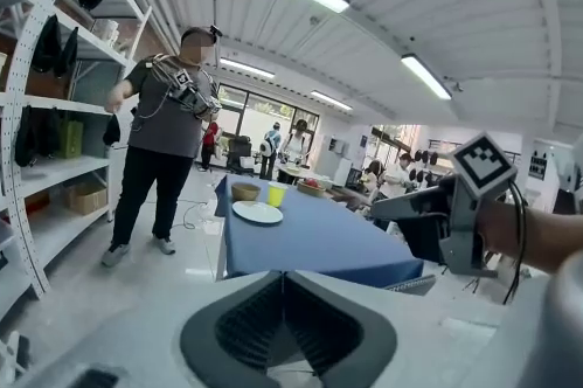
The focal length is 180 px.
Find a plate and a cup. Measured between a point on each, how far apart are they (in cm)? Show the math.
Plate: pixel (262, 213), depth ≈ 51.8 cm
Cup: pixel (277, 189), depth ≈ 61.7 cm
Gap in the image plane ≈ 8.0 cm
Depth gap = 61.7 - 51.8 = 9.9 cm
Total distance = sqrt(gap in the image plane^2 + depth gap^2) = sqrt(8.0^2 + 9.9^2) = 12.7 cm
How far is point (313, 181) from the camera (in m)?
1.031
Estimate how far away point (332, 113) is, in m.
5.401
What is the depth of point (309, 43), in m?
2.453
